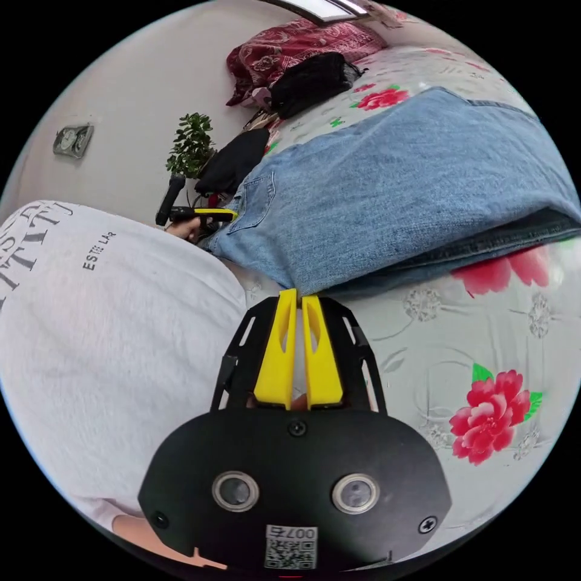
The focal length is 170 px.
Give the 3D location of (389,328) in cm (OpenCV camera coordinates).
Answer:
(9.0, 2.9, 13.8)

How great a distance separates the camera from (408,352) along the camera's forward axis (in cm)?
12.1

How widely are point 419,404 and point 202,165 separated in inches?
50.63

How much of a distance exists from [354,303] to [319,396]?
127mm

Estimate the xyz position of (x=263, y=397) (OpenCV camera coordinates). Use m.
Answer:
(-0.011, 0.039, 0.060)

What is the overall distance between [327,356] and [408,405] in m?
0.11

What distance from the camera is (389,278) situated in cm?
14.7

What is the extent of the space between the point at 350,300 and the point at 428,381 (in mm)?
109

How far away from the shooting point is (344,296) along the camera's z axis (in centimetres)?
17.9

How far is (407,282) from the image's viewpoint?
135mm

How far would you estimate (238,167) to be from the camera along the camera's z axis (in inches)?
19.63

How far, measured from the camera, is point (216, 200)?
74.3 cm

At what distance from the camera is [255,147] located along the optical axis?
1.629 feet

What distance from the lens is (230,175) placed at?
0.51m

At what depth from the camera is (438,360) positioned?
101 mm

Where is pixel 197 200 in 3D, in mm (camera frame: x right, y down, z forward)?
(-706, -732, 1041)
